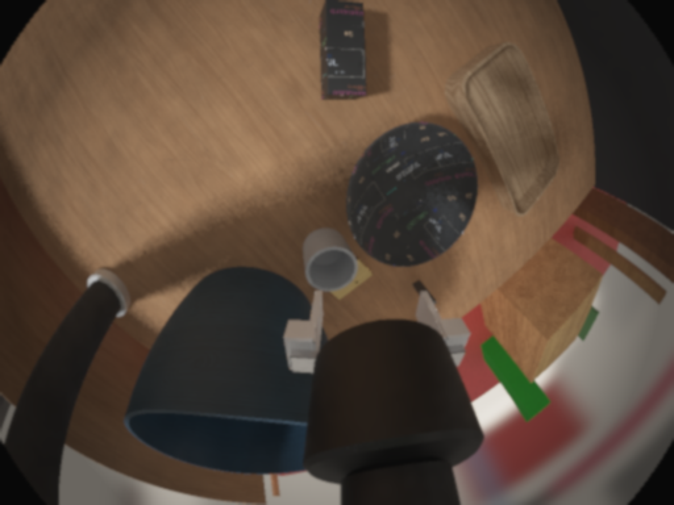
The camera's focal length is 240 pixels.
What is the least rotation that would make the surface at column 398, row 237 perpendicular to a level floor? About 44°.
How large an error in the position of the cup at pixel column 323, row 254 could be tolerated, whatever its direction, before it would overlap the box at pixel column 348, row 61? About 6 inches.
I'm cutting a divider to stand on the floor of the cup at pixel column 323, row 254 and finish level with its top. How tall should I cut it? About 2 inches.
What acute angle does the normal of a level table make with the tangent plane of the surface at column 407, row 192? About 90°.
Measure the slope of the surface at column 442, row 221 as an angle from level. About 50°.
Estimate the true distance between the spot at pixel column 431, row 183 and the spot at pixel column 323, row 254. About 7 inches.
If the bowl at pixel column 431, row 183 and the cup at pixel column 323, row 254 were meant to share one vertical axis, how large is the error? About 5 inches.
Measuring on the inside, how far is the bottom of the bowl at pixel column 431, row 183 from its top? About 2 inches.
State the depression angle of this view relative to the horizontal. About 59°.
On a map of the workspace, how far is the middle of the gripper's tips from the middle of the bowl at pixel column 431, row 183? About 4 inches.
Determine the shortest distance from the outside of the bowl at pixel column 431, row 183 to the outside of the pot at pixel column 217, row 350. About 4 inches.
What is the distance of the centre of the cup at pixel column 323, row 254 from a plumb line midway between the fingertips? About 2 inches.
